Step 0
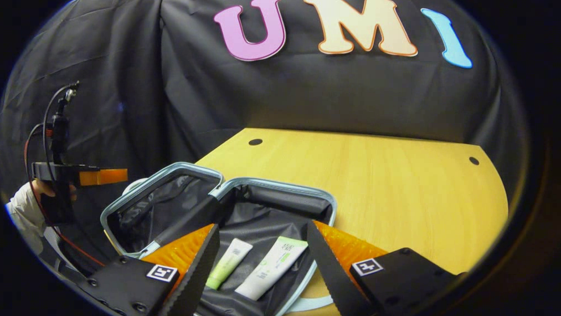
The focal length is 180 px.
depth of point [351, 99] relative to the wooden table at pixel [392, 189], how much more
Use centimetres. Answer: 18.6 centimeters farther.
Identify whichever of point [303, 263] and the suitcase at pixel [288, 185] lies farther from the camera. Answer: The suitcase at pixel [288, 185] is further.
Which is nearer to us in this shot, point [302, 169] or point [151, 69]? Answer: Point [302, 169], it seems.
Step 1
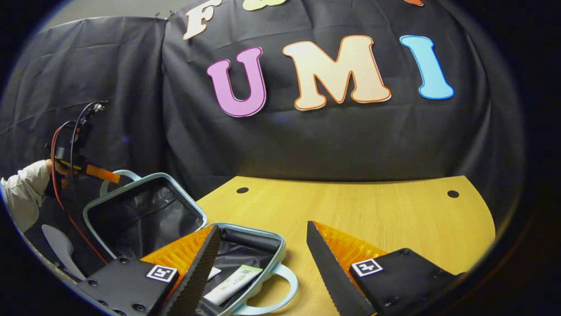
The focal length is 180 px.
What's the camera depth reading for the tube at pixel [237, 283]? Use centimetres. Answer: About 26.5 centimeters from the camera.
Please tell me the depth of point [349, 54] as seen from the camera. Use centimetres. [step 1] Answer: The camera is 51.6 centimeters from point [349, 54].
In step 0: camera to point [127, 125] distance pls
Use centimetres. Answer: Depth: 57.1 centimeters.
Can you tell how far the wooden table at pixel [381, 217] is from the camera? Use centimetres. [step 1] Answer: Estimated at 44.6 centimeters.
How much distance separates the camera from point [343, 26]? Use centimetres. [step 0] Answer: About 41.1 centimeters from the camera.
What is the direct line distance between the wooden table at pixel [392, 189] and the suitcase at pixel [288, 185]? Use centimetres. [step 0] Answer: About 27.8 centimeters apart.
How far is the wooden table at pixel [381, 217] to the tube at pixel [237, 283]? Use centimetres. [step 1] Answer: My estimate is 43.6 centimeters.
